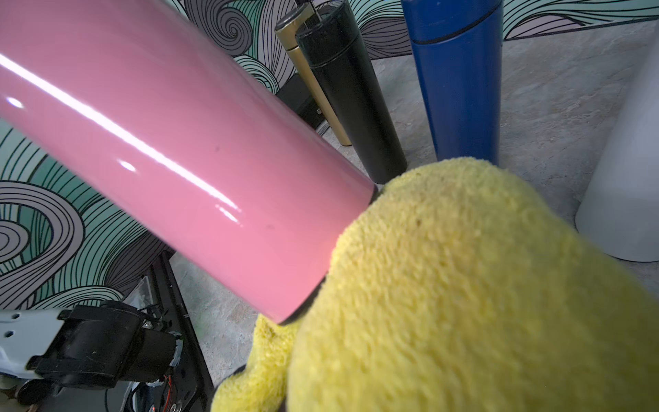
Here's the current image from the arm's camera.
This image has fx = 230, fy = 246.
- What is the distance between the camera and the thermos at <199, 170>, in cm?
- It's about 6.1 centimeters away.
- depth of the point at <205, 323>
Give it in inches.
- It's 15.7 inches away.
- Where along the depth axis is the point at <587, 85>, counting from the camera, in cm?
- About 30.6 centimeters.
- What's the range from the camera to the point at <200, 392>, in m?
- Depth: 0.325 meters.
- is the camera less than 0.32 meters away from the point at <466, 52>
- Yes
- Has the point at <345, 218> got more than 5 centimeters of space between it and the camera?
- Yes
